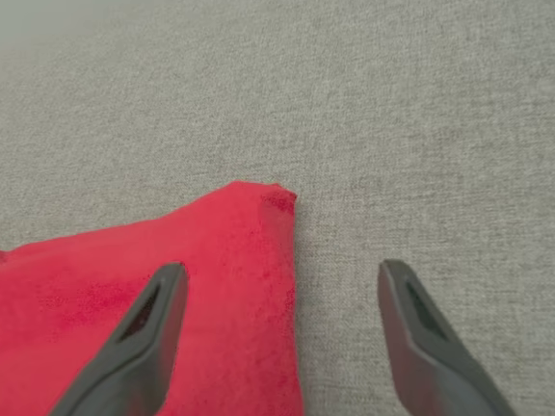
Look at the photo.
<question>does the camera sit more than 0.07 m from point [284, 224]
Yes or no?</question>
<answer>Yes.</answer>
